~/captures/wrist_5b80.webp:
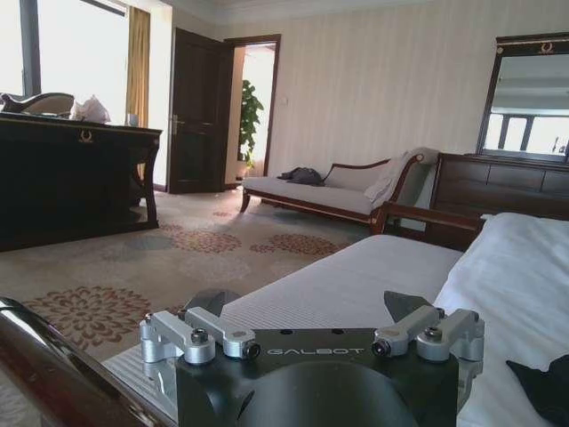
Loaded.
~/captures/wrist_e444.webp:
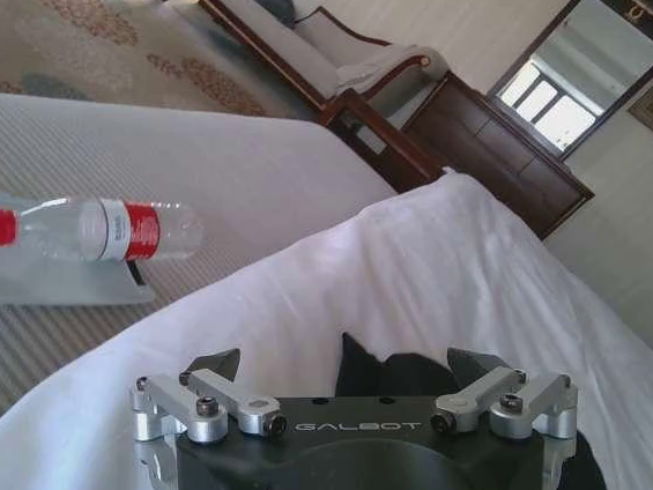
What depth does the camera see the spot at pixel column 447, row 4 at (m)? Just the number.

3.25

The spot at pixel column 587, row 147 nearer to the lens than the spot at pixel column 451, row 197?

Nope.

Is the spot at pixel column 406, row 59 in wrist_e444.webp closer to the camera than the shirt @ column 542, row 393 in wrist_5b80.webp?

Nope.

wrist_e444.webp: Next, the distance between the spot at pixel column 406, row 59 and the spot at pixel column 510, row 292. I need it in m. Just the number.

2.27

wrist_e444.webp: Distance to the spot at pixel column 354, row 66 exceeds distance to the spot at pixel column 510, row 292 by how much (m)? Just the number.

2.35

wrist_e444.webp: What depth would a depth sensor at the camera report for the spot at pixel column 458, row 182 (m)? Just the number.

1.36

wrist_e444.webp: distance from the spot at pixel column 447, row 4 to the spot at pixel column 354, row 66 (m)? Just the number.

0.84

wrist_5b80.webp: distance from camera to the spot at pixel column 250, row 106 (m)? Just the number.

5.39

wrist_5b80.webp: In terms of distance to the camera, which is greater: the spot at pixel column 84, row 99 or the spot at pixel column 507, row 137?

spot at pixel column 507, row 137

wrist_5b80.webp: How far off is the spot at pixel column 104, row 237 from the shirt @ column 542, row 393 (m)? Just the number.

2.75

